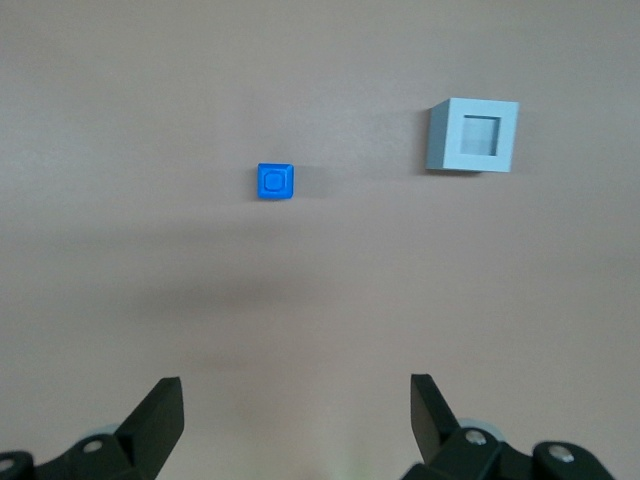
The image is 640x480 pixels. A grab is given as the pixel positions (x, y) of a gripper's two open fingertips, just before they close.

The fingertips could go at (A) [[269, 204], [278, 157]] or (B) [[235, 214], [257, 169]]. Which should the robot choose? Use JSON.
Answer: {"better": "A", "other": "finger_hits_object"}

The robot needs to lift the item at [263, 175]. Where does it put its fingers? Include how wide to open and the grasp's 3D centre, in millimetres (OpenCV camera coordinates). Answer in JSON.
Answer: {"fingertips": [[252, 181], [301, 181]], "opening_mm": 67, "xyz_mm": [-66, -82, 533]}

